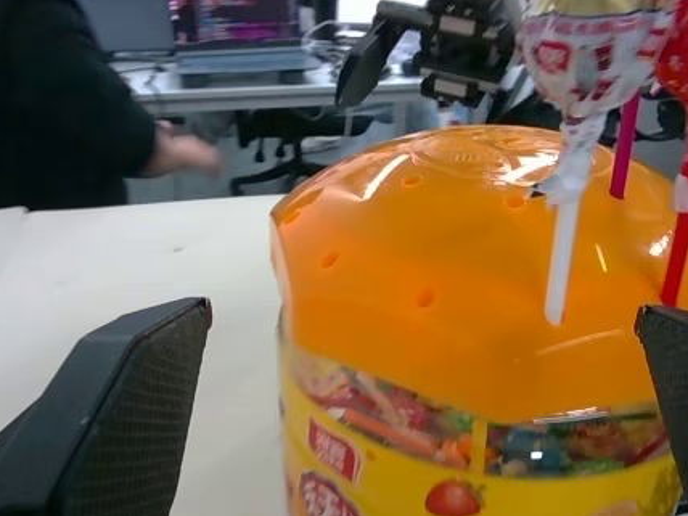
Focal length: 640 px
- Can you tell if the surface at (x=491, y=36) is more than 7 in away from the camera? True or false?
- True.
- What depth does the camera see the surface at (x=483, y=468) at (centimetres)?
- I'd estimate 15.4 cm.
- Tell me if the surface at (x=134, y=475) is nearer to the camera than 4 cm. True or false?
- False.
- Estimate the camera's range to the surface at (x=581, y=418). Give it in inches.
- Maybe 5.7 in.
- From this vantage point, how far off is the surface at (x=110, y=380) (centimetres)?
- It's roughly 7.0 cm from the lens.
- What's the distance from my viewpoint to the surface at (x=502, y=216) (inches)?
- It's roughly 6.7 in from the lens.
